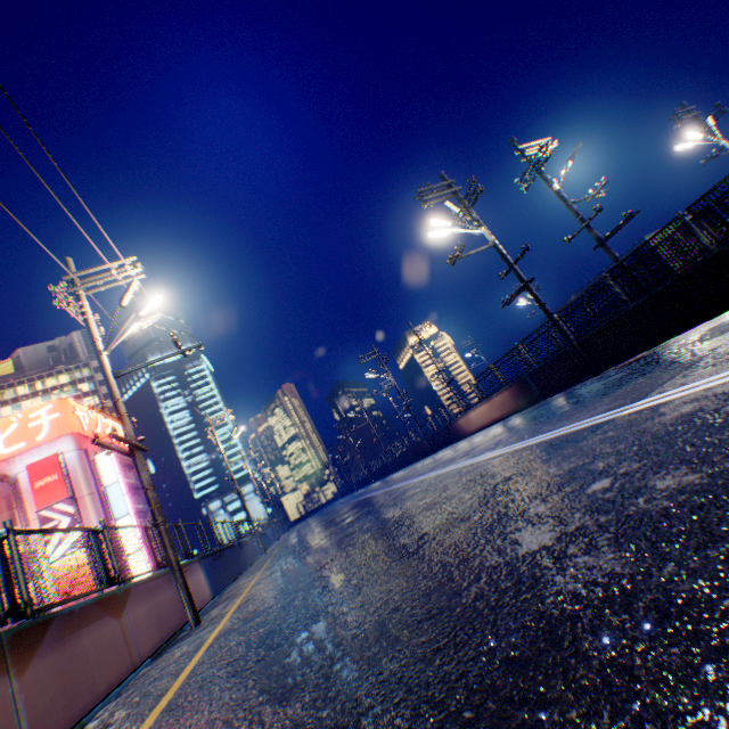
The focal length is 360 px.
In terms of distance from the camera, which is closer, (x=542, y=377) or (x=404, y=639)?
(x=404, y=639)

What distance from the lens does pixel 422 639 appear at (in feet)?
6.12

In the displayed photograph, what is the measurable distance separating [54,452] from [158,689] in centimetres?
4088

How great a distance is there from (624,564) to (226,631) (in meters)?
5.44

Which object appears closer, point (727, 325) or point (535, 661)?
point (535, 661)

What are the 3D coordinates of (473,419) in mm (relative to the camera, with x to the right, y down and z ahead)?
(6393, 3247, 21422)

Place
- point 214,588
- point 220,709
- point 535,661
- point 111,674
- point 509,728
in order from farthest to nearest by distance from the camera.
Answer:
point 214,588 → point 111,674 → point 220,709 → point 535,661 → point 509,728

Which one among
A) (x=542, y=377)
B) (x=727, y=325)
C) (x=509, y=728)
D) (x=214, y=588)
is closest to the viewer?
(x=509, y=728)

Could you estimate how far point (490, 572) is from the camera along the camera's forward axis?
2.18 meters

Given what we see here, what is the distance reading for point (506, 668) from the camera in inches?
52.4

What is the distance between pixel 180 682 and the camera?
12.3 ft

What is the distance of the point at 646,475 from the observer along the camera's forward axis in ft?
7.46

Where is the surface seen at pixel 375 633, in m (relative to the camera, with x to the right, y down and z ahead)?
(0.07, 1.66, 2.25)

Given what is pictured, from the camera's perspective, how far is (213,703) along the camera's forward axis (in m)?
2.64

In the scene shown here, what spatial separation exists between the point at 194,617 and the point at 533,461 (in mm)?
7439

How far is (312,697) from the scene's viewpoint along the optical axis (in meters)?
1.92

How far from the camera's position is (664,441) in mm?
2674

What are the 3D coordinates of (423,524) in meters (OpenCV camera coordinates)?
(0.74, 2.02, 4.61)

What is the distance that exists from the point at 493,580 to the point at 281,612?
10.7 feet

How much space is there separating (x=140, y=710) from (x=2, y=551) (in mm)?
2925

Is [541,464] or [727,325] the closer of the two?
[541,464]

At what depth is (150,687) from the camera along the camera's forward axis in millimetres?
4293

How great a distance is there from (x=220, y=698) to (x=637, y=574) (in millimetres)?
2933
